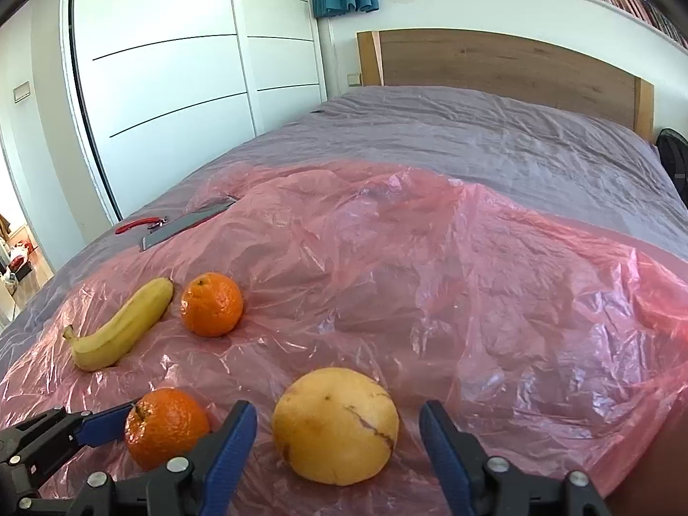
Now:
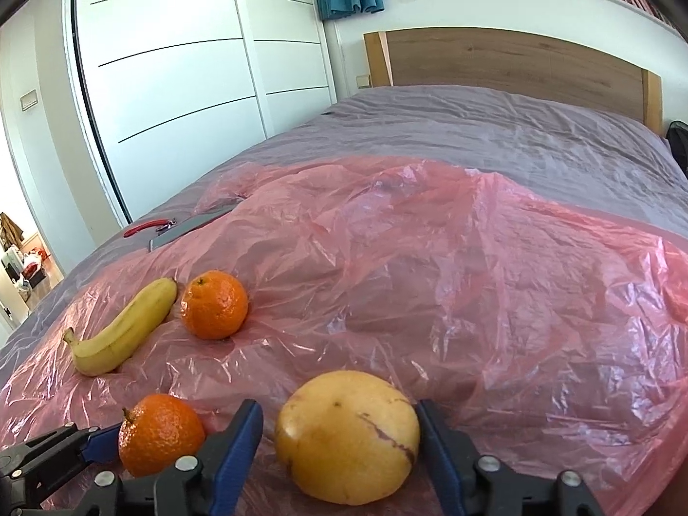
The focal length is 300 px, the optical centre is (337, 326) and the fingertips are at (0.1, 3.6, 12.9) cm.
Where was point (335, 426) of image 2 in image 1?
[326, 417]
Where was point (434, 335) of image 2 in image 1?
[413, 335]
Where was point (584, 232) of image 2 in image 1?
[559, 242]
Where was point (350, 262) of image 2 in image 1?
[338, 267]
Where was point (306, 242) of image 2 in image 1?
[298, 247]
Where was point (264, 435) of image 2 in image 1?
[261, 427]
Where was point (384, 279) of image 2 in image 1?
[370, 284]
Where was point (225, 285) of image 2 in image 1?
[223, 287]
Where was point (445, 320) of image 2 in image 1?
[423, 322]
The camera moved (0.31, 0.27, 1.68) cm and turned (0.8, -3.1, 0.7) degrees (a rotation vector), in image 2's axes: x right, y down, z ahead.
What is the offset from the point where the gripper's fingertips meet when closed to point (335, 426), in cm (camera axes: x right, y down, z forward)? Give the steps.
Match in image 1: (326, 417)
Lens distortion: small
Corrected for the turn = (326, 417) rotated by (-0.8, 3.1, -0.7) degrees = (343, 422)
Parallax in x = 343 - 335 = 8 px, too small to triangulate
Estimated depth ~ 8.9 cm
Right of the camera = (x - centre x) * depth / focal length = (335 - 337) * 8.9 / 300 = -0.1 cm
Down from the camera = (y - centre y) * depth / focal length = (426 - 326) * 8.9 / 300 = 3.0 cm
From the fingertips = (right, down, depth) - fingertips = (-0.1, 3.0, 8.9) - (0.1, 3.6, 12.9) = (-0.2, -0.6, -4.0) cm
Would closing now pinch that exact spot? maybe
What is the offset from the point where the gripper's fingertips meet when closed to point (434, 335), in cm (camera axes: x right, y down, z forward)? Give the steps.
Match in image 1: (413, 335)
Lens distortion: small
Corrected for the turn = (413, 335) rotated by (-0.8, 3.1, -0.7) degrees = (431, 338)
Parallax in x = 431 - 434 = -3 px, too small to triangulate
Estimated depth ~ 13.0 cm
Right of the camera = (x - centre x) * depth / focal length = (434 - 337) * 13.0 / 300 = 4.2 cm
Down from the camera = (y - centre y) * depth / focal length = (335 - 326) * 13.0 / 300 = 0.4 cm
From the fingertips = (right, down, depth) - fingertips = (4.2, 0.4, 13.0) - (0.1, 3.6, 12.9) = (4.1, -3.2, 0.1) cm
Would closing now pinch that exact spot? no
